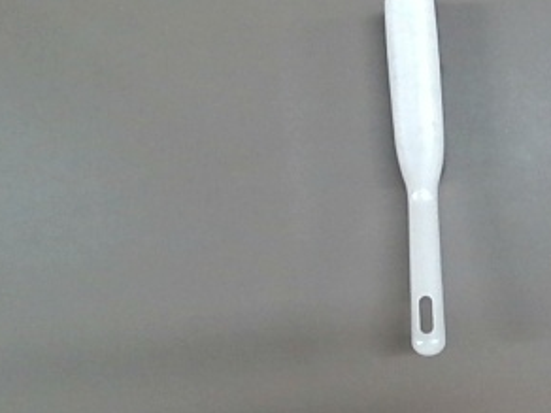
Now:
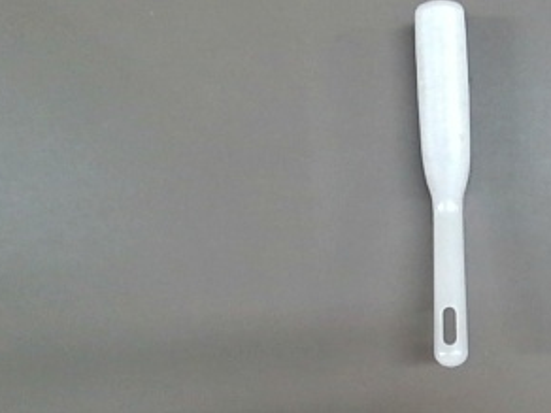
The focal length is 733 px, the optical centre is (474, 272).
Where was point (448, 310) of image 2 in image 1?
[424, 299]
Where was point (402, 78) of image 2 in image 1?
[375, 67]
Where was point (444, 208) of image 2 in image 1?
[419, 197]
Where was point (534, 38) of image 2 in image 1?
[507, 24]
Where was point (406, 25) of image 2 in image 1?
[378, 14]
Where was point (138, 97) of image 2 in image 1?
[111, 93]
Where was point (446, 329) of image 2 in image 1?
[422, 318]
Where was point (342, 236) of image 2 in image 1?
[319, 228]
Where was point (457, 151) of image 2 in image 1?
[431, 140]
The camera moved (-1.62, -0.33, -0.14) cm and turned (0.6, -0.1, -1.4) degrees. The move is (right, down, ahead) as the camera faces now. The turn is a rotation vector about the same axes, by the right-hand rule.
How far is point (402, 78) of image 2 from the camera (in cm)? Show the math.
Match in image 1: (375, 67)
Lens distortion: small
Corrected for the turn = (375, 67) rotated by (-0.6, 0.1, 1.4) degrees = (382, 73)
Shift in x = 382 - 402 = -20 px
Pixels from centre = 382 - 474 = -92 px
Depth = (focal length * move right - pixels from centre * move ahead) / shift = (733 * (-1.62) - (-92) * (-0.14)) / (-20) = (-1187.46 - 12.88) / (-20) = -1200.34 / (-20) = 60.0 cm
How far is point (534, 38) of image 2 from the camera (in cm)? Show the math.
Match in image 1: (507, 24)
Lens distortion: small
Corrected for the turn = (507, 24) rotated by (-0.6, 0.1, 1.4) degrees = (514, 33)
Shift in x = 514 - 534 = -20 px
Pixels from centre = 514 - 474 = 40 px
Depth = (focal length * move right - pixels from centre * move ahead) / shift = (733 * (-1.62) - 40 * (-0.14)) / (-20) = (-1187.46 - (-5.6)) / (-20) = -1181.86 / (-20) = 59.1 cm
